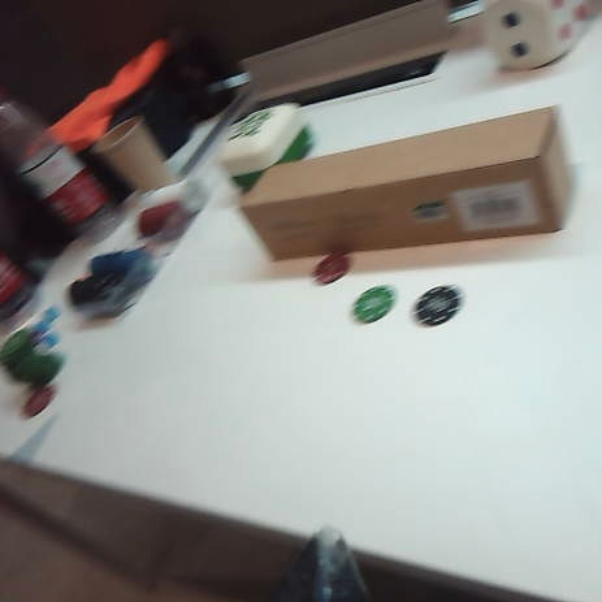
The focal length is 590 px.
**Question:** Would a move to the left bring the gripper in line with the box at (492, 178)?
**Answer:** No

**Question:** Quick one: depth of the box at (492, 178)?
**Answer:** Along the camera's viewing axis, the box at (492, 178) is 17.0 inches out.

